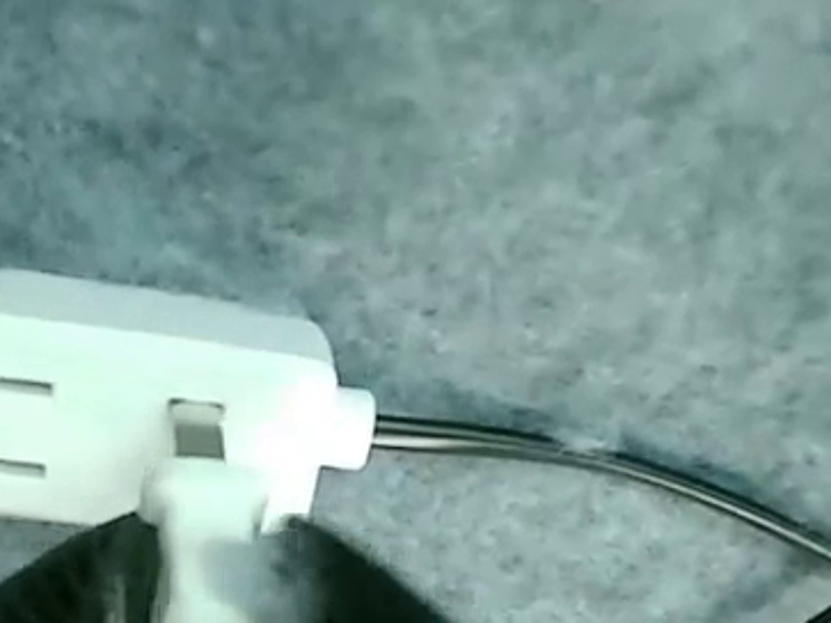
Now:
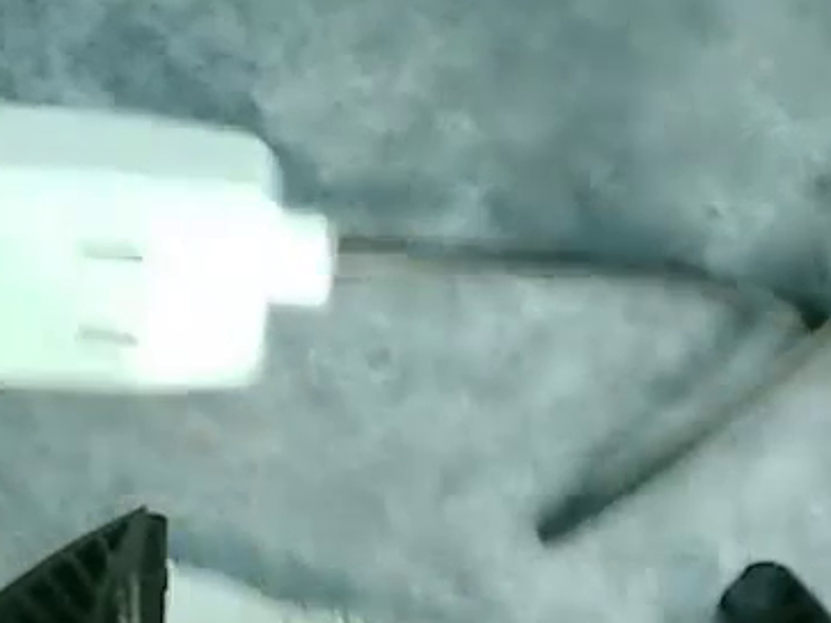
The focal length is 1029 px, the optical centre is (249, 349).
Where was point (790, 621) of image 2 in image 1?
on the gripper
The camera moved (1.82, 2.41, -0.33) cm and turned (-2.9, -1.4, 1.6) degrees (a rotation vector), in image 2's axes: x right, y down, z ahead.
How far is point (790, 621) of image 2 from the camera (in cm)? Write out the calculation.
Same point in image 1: it moves with the camera, so can't triangulate
Depth by eye ~ 9.7 cm
